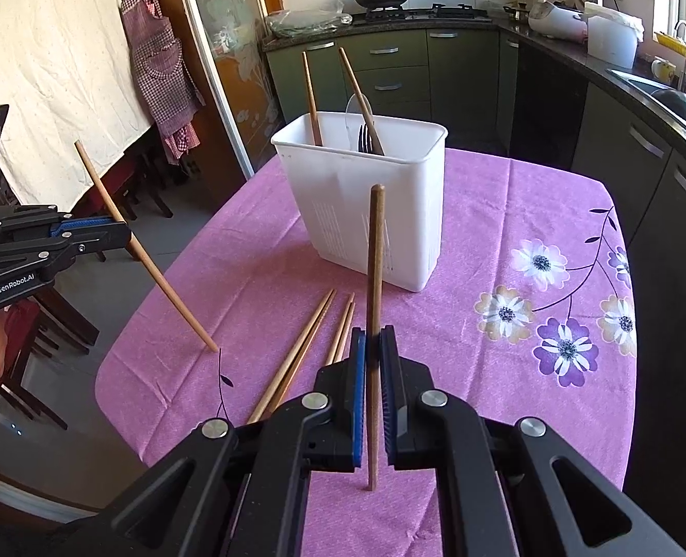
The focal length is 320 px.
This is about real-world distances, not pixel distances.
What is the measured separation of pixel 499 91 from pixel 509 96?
179 millimetres

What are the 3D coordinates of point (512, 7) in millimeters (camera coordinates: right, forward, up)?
(956, 1133, 1570)

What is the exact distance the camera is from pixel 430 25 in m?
1.184

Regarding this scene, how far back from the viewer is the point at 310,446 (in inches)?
2.87

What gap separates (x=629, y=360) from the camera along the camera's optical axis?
20.9 centimetres

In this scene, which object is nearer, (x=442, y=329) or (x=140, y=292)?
(x=442, y=329)

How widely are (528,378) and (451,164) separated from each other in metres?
0.339

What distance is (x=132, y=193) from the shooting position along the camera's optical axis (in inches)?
85.80

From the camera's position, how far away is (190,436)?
2.61 inches

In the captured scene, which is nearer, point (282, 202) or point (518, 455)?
point (518, 455)

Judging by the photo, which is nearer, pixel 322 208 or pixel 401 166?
pixel 401 166

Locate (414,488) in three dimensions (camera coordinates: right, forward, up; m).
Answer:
(0.052, 0.204, -0.165)

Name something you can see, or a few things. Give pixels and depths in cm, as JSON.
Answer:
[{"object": "darker chopstick", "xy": [376, 258], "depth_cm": 11.3}, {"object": "white utensil holder", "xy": [341, 204], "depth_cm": 26.7}, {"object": "table", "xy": [525, 242], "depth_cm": 32.7}]

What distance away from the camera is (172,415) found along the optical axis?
0.913ft

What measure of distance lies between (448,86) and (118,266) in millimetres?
2275

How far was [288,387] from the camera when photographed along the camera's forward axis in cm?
28.1

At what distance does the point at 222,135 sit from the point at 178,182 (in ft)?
3.864

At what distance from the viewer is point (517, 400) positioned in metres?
0.227
